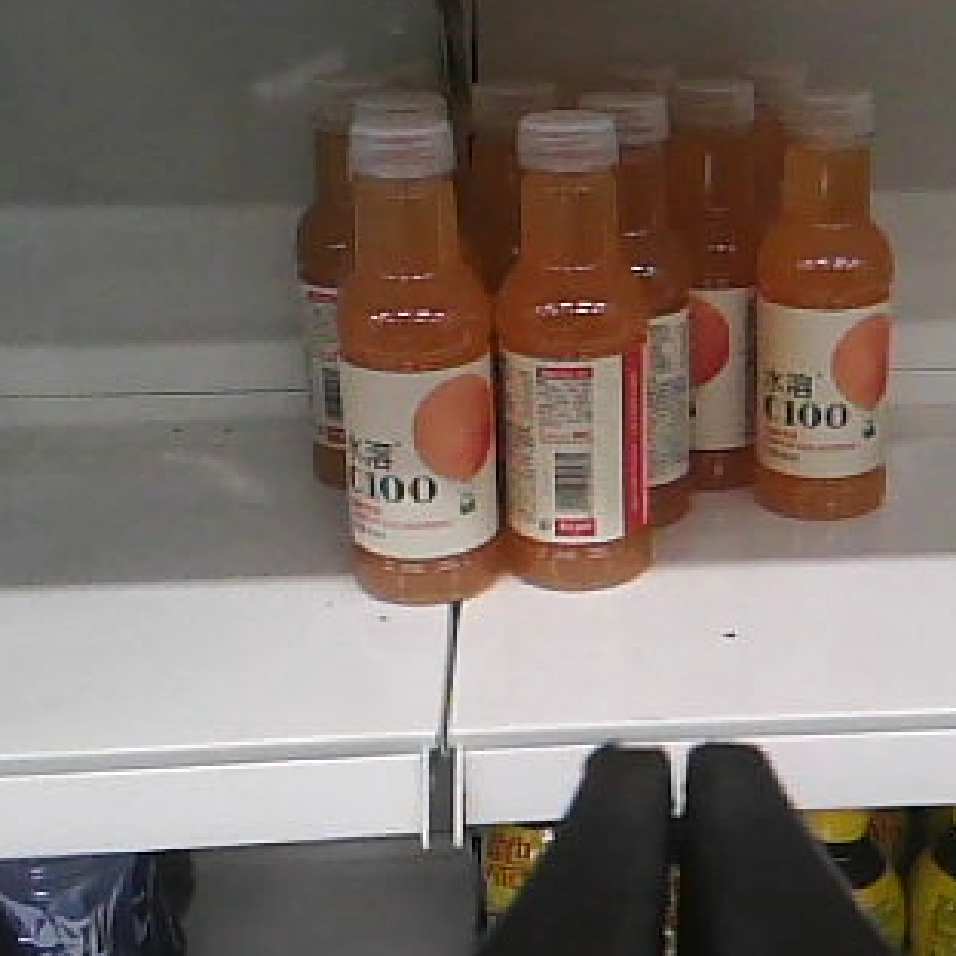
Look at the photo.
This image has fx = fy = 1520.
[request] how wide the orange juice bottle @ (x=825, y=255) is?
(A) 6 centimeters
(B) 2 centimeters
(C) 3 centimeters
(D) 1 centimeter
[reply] A
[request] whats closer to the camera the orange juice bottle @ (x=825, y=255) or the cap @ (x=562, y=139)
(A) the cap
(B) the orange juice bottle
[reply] A
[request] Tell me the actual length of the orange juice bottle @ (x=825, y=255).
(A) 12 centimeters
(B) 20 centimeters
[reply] B
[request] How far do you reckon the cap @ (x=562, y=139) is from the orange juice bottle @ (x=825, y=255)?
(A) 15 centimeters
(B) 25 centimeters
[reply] A
